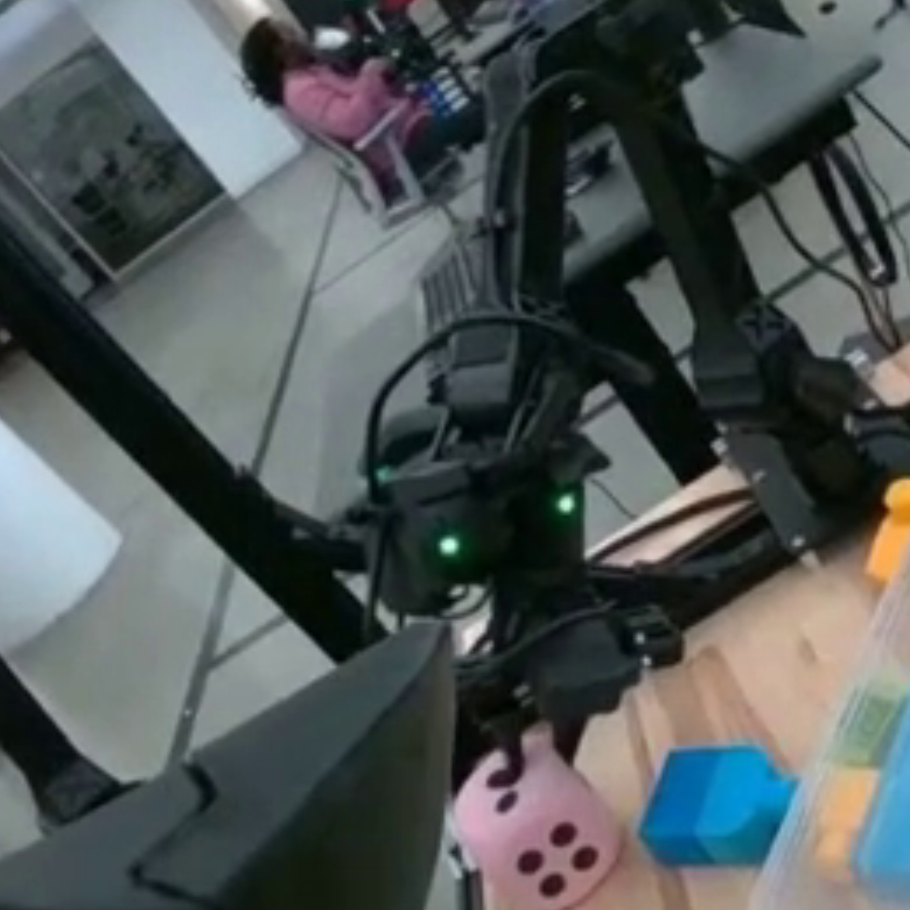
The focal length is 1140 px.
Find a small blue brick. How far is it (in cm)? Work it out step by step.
Pixel: (726, 792)
Opposite edges: (715, 747), (715, 862)
Size in the image = 862 - 747 = 115 px
True size: about 6.9 cm
Depth = focal length * true size / size in the image = 1140 * 6.9 / 115 = 68.4 cm
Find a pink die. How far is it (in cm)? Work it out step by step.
Pixel: (537, 834)
Opposite edges: (479, 764), (589, 891)
Size in the image = sqrt((589 - 479)^2 + (891 - 764)^2) = 168 px
True size: about 10.6 cm
Depth = focal length * true size / size in the image = 1140 * 10.6 / 168 = 71.9 cm
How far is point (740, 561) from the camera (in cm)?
85.9
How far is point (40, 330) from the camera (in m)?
0.703
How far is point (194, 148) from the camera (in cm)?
547.8
